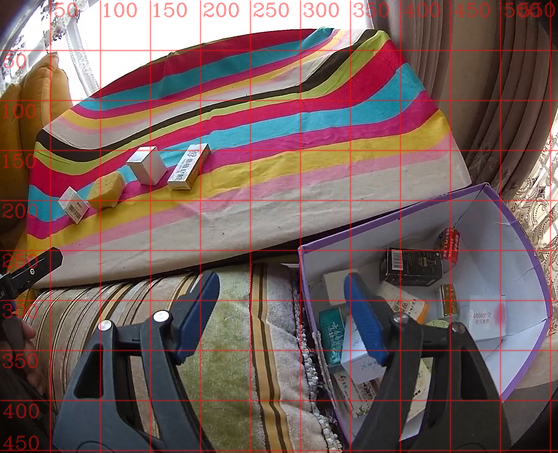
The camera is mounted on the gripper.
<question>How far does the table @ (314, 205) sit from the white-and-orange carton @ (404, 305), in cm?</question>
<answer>The Euclidean distance from the white-and-orange carton @ (404, 305) to the table @ (314, 205) measures 16.2 cm.</answer>
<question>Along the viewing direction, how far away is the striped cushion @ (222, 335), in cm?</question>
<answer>In this image, the depth of the striped cushion @ (222, 335) is roughly 12.6 cm.</answer>
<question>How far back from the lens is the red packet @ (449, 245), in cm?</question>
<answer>Relative to the camera, the red packet @ (449, 245) sits at a depth of 23.0 cm.</answer>
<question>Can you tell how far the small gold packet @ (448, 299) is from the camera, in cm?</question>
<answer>The range from the camera to the small gold packet @ (448, 299) is 20.5 cm.</answer>
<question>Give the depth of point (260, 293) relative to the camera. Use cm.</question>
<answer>In this image, the depth of point (260, 293) is roughly 17.8 cm.</answer>
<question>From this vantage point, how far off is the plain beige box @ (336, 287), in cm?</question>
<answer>The distance from the camera to the plain beige box @ (336, 287) comes out to 23.1 cm.</answer>
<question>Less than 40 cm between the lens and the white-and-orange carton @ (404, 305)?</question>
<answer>yes</answer>
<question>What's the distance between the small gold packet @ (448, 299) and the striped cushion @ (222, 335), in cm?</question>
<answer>A straight line from the small gold packet @ (448, 299) to the striped cushion @ (222, 335) would be 27.3 cm long.</answer>
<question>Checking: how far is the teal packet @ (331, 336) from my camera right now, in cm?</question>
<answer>Measured from the camera, the teal packet @ (331, 336) is 19.1 cm away.</answer>
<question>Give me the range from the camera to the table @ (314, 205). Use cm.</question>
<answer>The table @ (314, 205) is at a depth of 21.2 cm.</answer>
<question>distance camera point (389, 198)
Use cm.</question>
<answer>As far as I can tell, point (389, 198) is 21.0 cm from the camera.</answer>
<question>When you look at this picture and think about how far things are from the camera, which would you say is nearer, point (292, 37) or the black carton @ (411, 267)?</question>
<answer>Depth-wise, of point (292, 37) and the black carton @ (411, 267), the nearer is the black carton @ (411, 267).</answer>
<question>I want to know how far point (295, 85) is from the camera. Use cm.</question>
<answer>As far as I can tell, point (295, 85) is 43.1 cm from the camera.</answer>
